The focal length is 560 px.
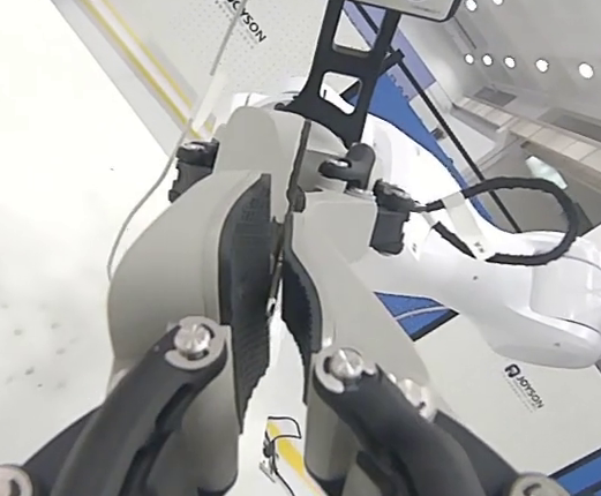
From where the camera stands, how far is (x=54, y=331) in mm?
339

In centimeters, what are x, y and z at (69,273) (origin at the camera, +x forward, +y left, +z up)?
(38.1, 16.3, -1.8)

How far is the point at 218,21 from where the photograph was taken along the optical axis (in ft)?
9.919

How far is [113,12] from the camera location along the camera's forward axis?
3.026 metres

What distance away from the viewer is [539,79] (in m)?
8.850

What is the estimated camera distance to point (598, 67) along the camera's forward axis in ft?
26.739

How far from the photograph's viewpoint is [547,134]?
8129 millimetres

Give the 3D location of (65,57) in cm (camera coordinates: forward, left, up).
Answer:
(57.5, 25.5, 20.7)

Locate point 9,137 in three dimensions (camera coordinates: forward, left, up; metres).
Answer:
(0.404, 0.221, 0.084)

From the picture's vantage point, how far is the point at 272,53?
3.100 metres

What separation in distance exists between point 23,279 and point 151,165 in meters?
0.308

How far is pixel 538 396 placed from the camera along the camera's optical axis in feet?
13.679

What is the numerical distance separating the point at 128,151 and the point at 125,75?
2401 millimetres

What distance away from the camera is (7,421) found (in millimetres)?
273
